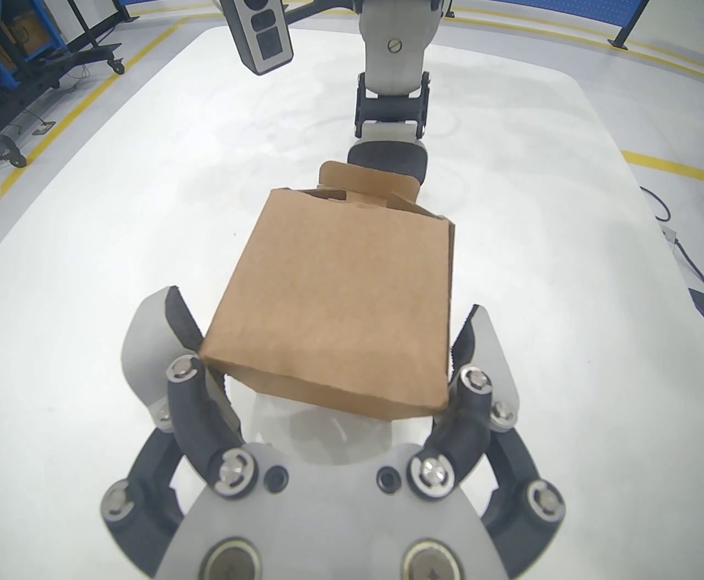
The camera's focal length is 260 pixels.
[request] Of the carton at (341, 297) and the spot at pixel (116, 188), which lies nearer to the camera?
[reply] the carton at (341, 297)
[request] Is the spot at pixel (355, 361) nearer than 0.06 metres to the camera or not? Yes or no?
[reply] no
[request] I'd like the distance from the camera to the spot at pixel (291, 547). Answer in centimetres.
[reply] 4.7 centimetres
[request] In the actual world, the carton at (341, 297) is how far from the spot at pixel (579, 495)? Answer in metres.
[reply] 0.178 metres
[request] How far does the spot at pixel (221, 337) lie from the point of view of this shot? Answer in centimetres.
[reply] 8.4 centimetres
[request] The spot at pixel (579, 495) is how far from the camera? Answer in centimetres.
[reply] 13.2 centimetres
